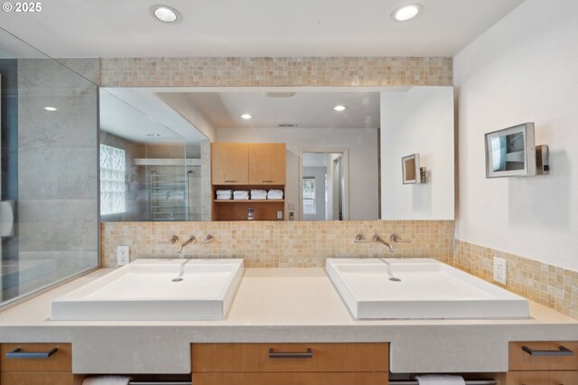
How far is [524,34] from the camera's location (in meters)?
1.24

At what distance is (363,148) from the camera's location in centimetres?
173

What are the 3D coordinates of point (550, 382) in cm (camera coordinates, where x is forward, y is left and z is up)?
(107, -99, -72)

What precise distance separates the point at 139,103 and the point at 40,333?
1.30 meters

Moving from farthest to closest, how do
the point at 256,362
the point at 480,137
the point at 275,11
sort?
the point at 480,137 → the point at 275,11 → the point at 256,362

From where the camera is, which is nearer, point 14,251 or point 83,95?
point 14,251

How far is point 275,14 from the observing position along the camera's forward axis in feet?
4.32

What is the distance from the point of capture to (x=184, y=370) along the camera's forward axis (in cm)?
107

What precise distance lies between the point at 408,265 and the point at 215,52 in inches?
66.2

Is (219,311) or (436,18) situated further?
(436,18)

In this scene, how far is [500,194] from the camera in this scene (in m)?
1.37

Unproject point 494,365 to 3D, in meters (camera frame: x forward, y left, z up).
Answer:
(1.06, -0.77, -0.65)

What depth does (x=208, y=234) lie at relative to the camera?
1.75 meters

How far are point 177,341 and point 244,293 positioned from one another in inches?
14.7

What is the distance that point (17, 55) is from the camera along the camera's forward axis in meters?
1.36

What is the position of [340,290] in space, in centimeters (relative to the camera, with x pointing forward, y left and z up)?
(135, -25, -47)

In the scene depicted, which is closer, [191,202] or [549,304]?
[549,304]

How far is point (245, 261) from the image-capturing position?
1.76 m

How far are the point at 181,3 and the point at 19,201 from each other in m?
1.24

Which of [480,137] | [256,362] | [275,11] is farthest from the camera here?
[480,137]

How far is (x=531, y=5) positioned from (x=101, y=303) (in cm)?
215

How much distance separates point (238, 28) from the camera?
1420 millimetres

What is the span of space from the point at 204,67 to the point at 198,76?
7 cm
